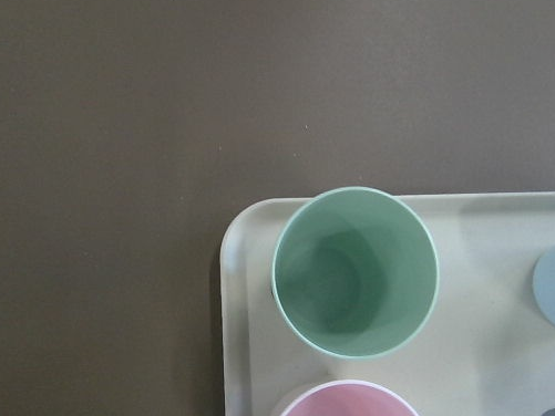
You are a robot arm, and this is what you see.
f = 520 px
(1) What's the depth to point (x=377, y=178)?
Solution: Approx. 329 millimeters.
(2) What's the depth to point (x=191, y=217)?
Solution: Approx. 310 millimeters.
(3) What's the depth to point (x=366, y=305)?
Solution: Approx. 295 millimeters.
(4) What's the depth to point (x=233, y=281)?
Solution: Approx. 300 millimeters.
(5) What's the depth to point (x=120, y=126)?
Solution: Approx. 317 millimeters.
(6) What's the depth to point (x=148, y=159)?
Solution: Approx. 315 millimeters.
